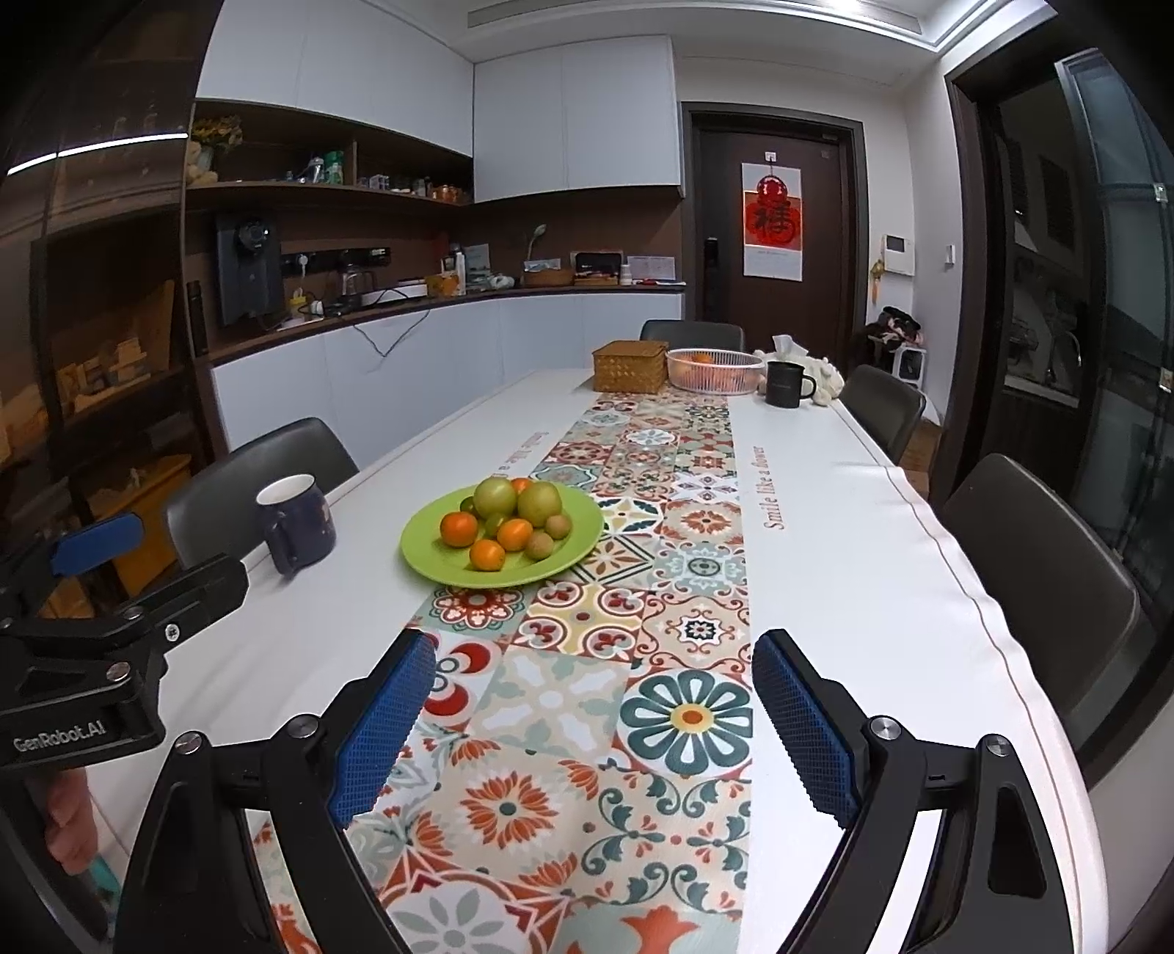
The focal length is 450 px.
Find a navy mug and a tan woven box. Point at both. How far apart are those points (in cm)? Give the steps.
Navy mug: at (295, 511), depth ≈ 41.2 cm
Tan woven box: at (625, 365), depth ≈ 102.1 cm
Offset across the image ≈ 51.7 cm
Depth offset = 102.1 − 41.2 = 60.9 cm
Distance = √(offset across the image² + depth offset²) = √(51.7² + 60.9²) = 79.9 cm
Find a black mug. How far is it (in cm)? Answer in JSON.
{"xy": [784, 376], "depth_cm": 91.8}
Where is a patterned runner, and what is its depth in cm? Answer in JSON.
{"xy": [564, 803], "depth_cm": 22.5}
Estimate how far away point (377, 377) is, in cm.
130.7
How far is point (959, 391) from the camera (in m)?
1.408
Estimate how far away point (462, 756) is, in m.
0.252
